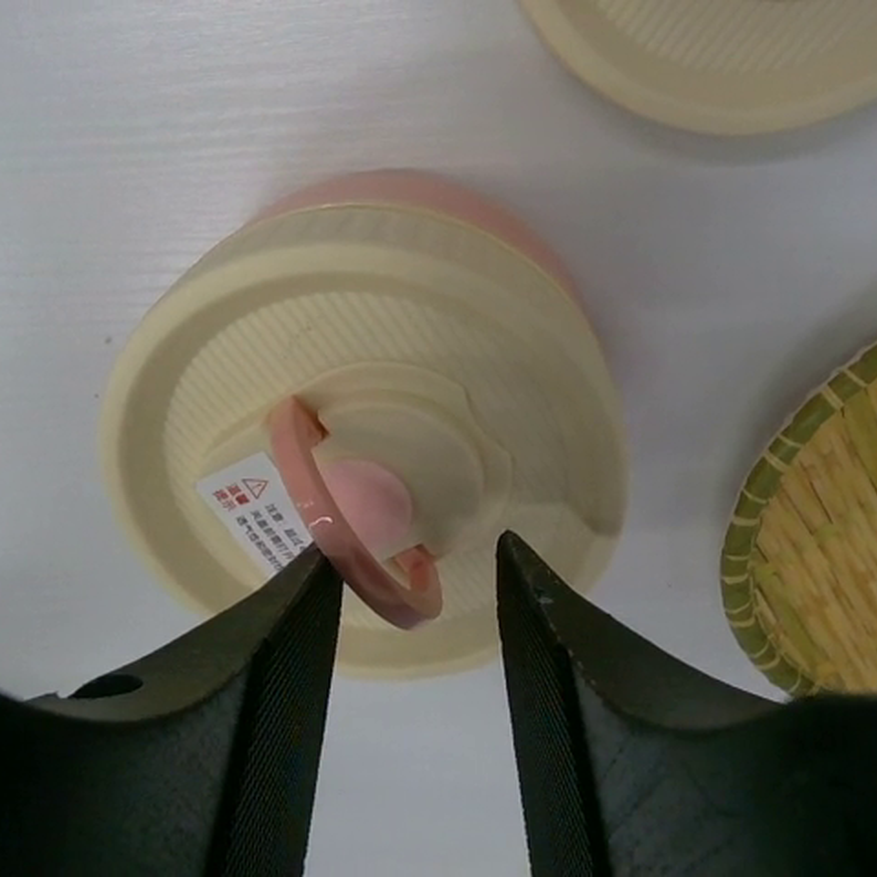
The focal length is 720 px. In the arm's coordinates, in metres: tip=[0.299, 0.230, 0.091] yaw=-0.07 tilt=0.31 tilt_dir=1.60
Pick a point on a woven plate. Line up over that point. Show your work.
Woven plate: pixel (868, 556)
Where the gripper would land: (415, 541)
Gap right in the image ≈ 0.142 m
Gap up in the image ≈ -0.053 m
Image right, in the arm's axes = (cos(yaw), sin(yaw)) = (cos(-0.07), sin(-0.07)) = (0.998, -0.070)
Image up, in the arm's axes = (-sin(yaw), cos(yaw)) = (0.070, 0.998)
Move = gap right × image right + gap up × image up = 0.142 × (0.998, -0.070) + (-0.053) × (0.070, 0.998) = (0.138, -0.063) m
Target = tip + move = (0.299, 0.230) + (0.138, -0.063) = (0.437, 0.167) m
Distance to move = √(0.138² + (-0.063)²) = 0.152 m
Lined up before the move (within 0.02 m)? 0.152 ≥ 0.02, so no
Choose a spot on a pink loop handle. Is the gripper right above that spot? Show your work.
Pink loop handle: pixel (296, 430)
Where the gripper would land: (415, 541)
Gap right in the image ≈ -0.022 m
Gap up in the image ≈ 0.026 m
Image right, in the arm's axes = (cos(yaw), sin(yaw)) = (cos(-0.07), sin(-0.07)) = (0.998, -0.070)
Image up, in the arm's axes = (-sin(yaw), cos(yaw)) = (0.070, 0.998)
Move = gap right × image right + gap up × image up = -0.022 × (0.998, -0.070) + 0.026 × (0.070, 0.998) = (-0.020, 0.027) m
Target = tip + move = (0.299, 0.230) + (-0.020, 0.027) = (0.279, 0.257) m
Distance to move = √((-0.020)² + 0.027²) = 0.034 m
Lined up (within 0.02 m)? 0.034 ≥ 0.02, so no
